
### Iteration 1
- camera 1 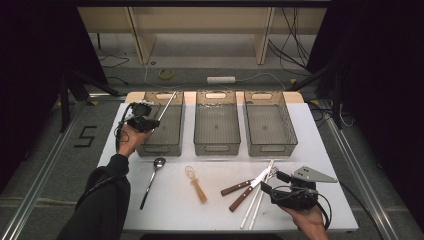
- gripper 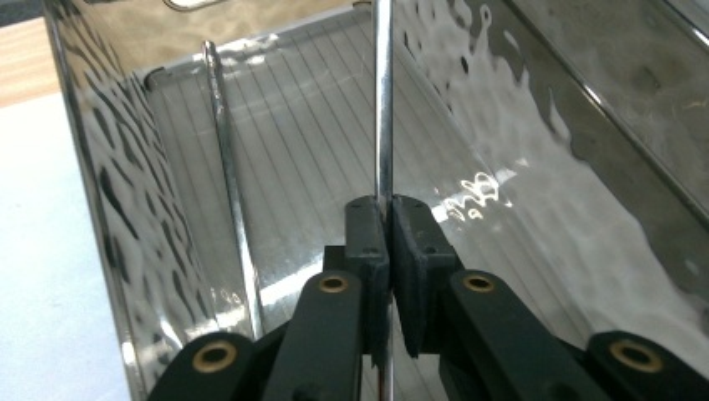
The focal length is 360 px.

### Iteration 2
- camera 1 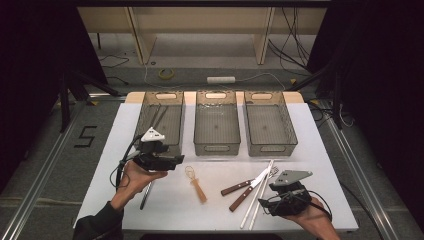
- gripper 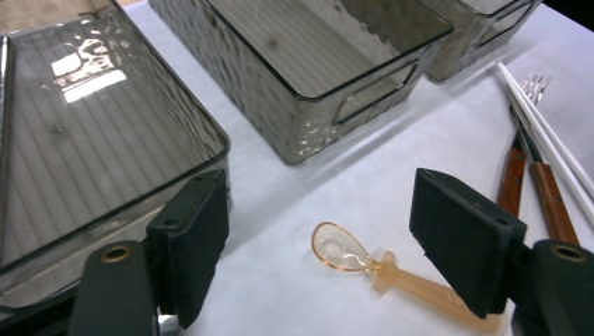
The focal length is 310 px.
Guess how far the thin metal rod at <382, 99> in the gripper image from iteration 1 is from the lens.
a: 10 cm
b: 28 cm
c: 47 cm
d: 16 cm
a
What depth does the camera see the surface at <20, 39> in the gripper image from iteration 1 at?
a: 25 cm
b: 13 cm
a
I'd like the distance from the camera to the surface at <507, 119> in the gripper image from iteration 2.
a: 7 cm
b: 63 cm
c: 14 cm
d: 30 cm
d
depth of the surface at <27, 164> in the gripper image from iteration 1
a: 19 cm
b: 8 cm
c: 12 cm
a
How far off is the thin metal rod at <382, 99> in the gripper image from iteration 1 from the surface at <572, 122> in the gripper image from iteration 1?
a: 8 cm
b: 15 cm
a
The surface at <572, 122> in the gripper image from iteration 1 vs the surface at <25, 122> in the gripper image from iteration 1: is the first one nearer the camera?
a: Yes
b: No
a
